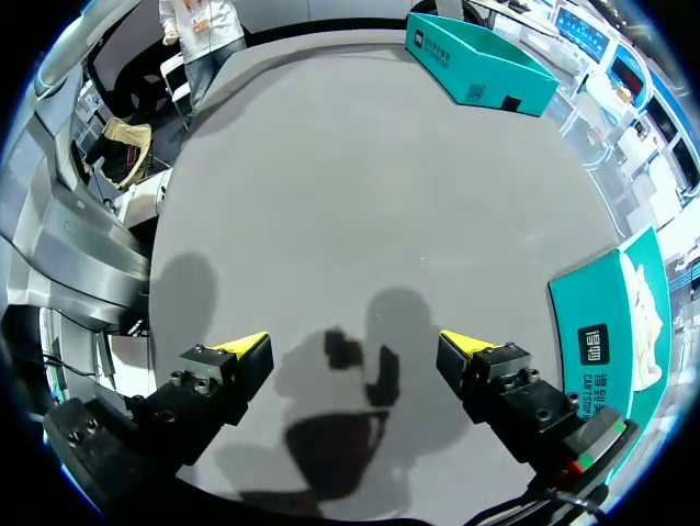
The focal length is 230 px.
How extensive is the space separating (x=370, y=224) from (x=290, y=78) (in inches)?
18.06

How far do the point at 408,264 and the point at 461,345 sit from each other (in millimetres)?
189

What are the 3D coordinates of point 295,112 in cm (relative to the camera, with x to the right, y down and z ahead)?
(-10.7, -28.9, 37.4)

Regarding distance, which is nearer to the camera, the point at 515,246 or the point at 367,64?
the point at 515,246

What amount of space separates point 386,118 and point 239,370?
1.404 ft

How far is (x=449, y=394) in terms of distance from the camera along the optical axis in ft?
0.731

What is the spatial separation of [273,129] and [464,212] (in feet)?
1.169

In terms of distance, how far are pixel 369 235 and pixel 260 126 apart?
308 millimetres

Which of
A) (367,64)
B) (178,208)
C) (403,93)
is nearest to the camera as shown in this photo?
(178,208)

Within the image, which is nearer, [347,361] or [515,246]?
[347,361]

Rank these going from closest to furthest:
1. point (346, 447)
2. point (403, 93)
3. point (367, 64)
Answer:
point (346, 447) → point (403, 93) → point (367, 64)

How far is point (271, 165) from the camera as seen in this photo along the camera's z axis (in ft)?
1.090

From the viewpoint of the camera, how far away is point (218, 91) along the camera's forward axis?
1.445ft

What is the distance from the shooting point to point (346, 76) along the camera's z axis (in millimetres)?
417

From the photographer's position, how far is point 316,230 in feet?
0.963

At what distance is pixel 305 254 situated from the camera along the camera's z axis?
284 mm

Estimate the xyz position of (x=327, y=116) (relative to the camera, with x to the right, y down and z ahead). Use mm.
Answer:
(-43, -266, 365)

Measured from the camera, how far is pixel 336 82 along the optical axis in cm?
40.7

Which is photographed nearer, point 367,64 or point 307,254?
point 307,254

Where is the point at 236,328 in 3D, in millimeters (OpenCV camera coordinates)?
(-141, 83, 257)

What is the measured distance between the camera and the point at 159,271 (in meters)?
0.283

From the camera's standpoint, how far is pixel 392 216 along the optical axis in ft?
0.968

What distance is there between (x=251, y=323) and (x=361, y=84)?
508mm
